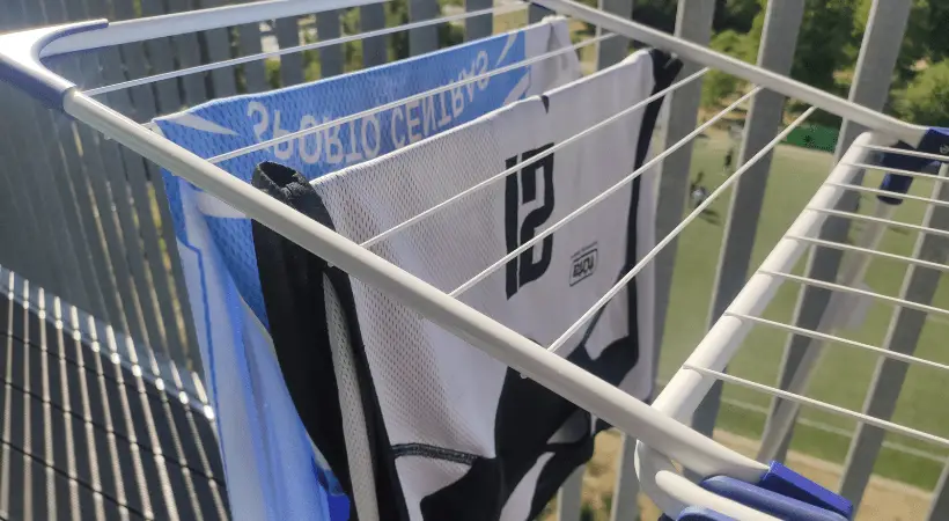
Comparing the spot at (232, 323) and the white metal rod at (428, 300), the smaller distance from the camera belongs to the white metal rod at (428, 300).
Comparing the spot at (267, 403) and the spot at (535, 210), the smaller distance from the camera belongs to the spot at (267, 403).
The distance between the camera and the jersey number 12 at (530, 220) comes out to 1.22 m.
